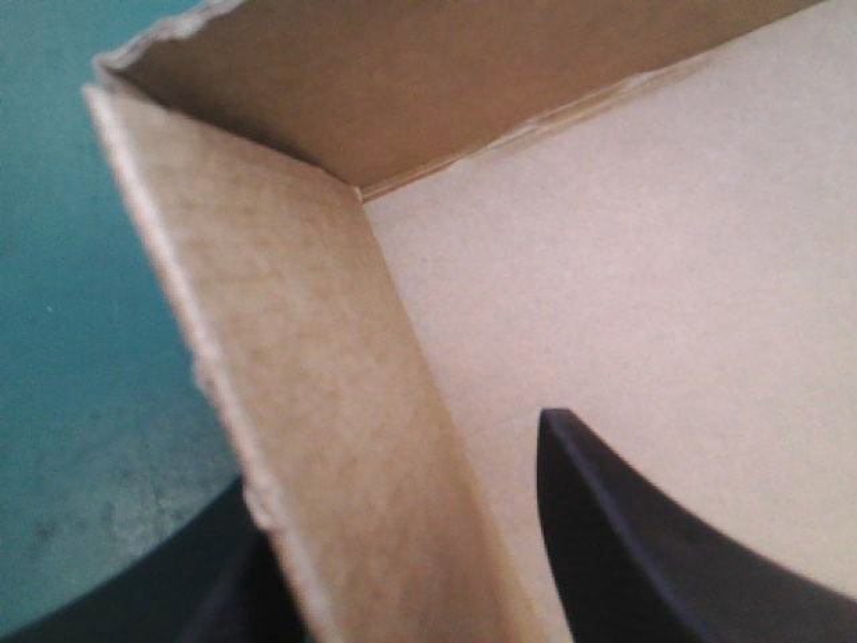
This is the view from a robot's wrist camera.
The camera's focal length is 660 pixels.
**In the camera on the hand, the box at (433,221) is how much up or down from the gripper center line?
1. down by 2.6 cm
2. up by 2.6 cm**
2

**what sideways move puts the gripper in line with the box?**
Right by 0.2 cm

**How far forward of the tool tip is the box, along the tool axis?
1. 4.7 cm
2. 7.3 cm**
2

